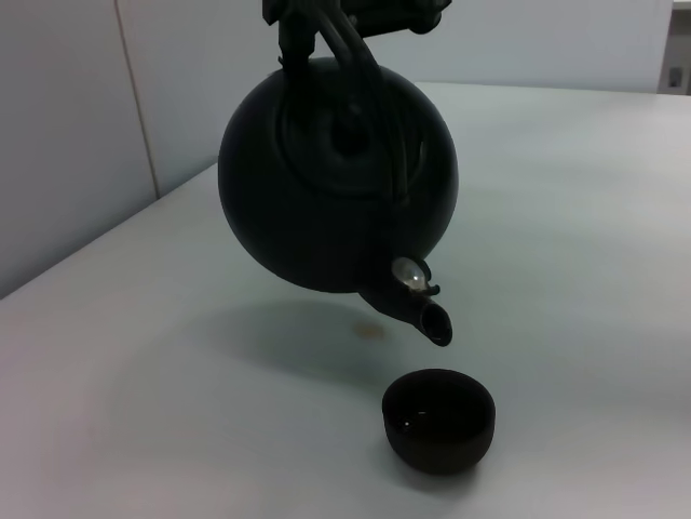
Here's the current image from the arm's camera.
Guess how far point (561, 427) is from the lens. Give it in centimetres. Estimated at 32.4 centimetres.
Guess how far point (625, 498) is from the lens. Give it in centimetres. Estimated at 28.5 centimetres.
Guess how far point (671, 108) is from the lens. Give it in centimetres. Estimated at 71.1 centimetres.
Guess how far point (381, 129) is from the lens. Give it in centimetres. Estimated at 30.7 centimetres.
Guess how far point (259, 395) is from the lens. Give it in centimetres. Estimated at 36.0 centimetres.
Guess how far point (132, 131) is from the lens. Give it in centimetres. Estimated at 56.6 centimetres.
